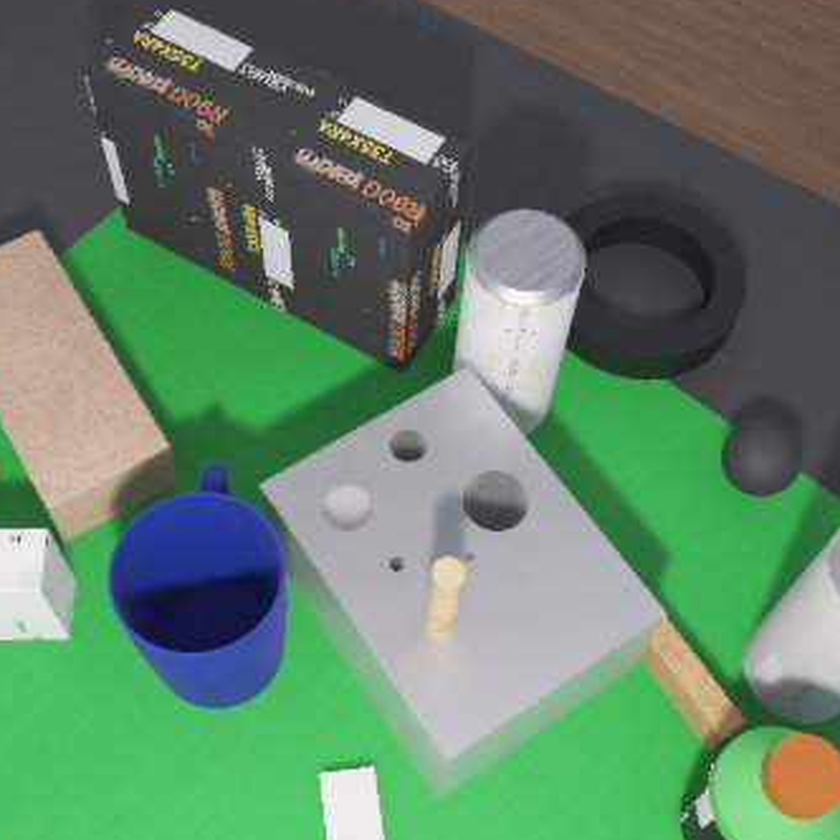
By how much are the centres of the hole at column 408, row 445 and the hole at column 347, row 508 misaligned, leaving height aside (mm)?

42 millimeters

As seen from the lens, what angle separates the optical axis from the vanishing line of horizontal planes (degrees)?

61°

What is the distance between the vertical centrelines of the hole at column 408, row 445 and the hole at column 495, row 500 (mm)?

48 millimeters

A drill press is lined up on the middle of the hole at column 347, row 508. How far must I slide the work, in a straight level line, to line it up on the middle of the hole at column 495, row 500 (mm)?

67 millimeters

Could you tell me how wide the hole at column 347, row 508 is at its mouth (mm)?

22 millimeters

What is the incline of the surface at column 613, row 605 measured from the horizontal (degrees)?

0°

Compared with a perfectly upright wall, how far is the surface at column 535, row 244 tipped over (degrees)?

90°

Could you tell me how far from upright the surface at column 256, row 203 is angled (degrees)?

0°

